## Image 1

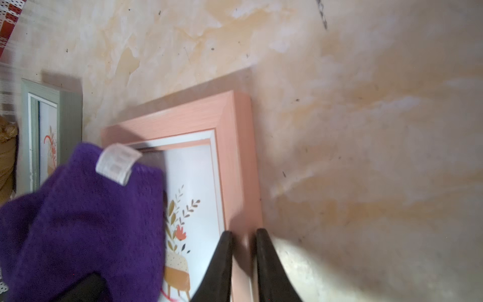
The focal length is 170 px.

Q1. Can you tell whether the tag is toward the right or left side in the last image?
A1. Left

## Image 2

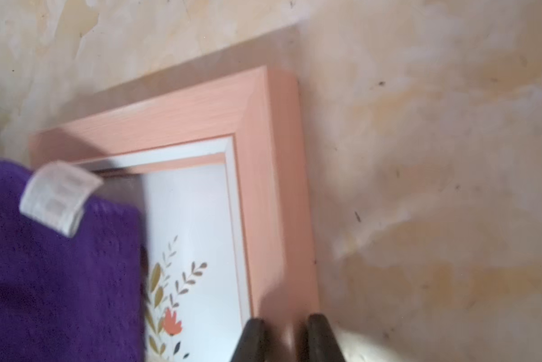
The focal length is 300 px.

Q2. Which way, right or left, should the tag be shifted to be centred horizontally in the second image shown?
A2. Right

